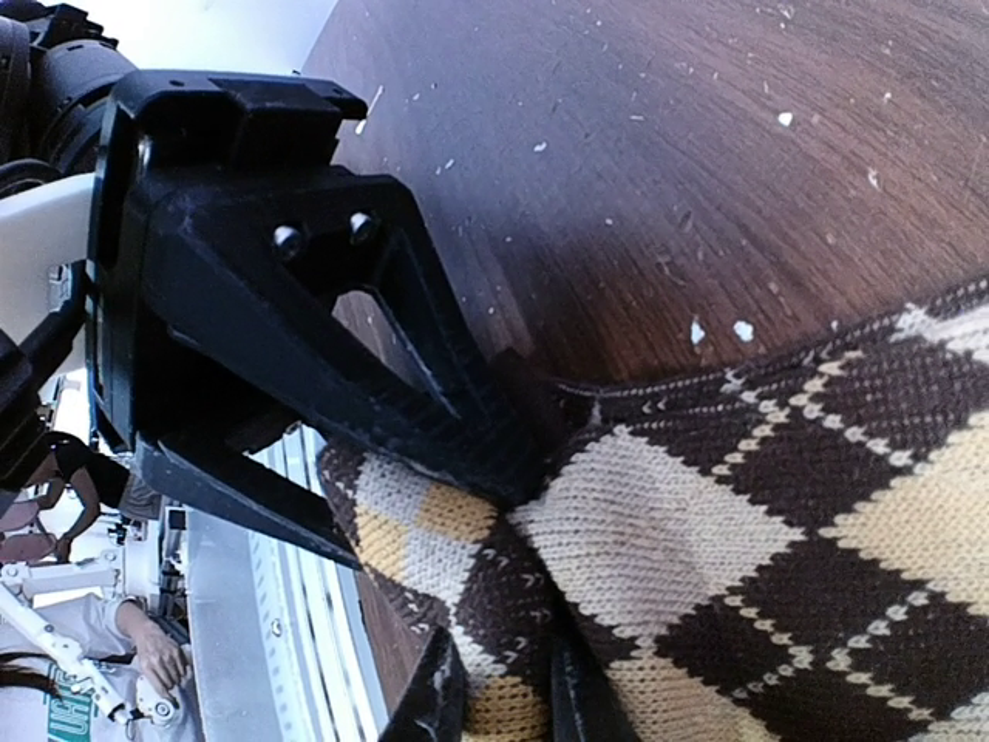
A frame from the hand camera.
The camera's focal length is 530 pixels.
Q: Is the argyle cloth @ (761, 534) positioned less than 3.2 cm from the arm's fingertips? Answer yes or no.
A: No
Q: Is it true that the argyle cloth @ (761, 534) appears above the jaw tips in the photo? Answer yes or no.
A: Yes
